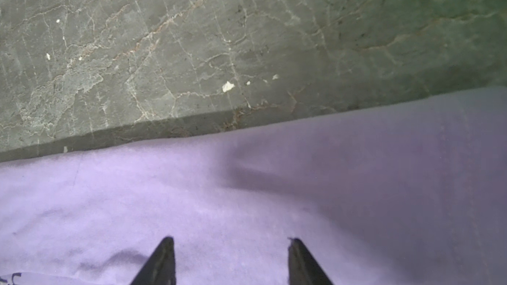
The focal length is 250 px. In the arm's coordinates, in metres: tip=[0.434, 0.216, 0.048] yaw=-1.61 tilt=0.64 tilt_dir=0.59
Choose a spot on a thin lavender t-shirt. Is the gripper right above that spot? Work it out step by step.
Thin lavender t-shirt: pixel (397, 186)
Going straight down, the gripper lands at: (256, 216)
Gap right in the picture ≈ 0.061 m
Gap up in the picture ≈ 0.020 m
Picture right, in the arm's axes = (cos(yaw), sin(yaw)) = (cos(-1.61), sin(-1.61)) = (-0.039, -0.999)
Picture up, in the arm's axes = (-sin(yaw), cos(yaw)) = (0.999, -0.039)
Move = gap right · picture right + gap up · picture up = 0.061 · (-0.039, -0.999) + 0.020 · (0.999, -0.039) = (0.018, -0.062) m
New position = tip + move = (0.434, 0.216) + (0.018, -0.062) = (0.452, 0.154) m
Length of the move = √(0.018² + (-0.062)²) = 0.065 m
Lined up (within 0.02 m)? 0.065 ≥ 0.02, so no
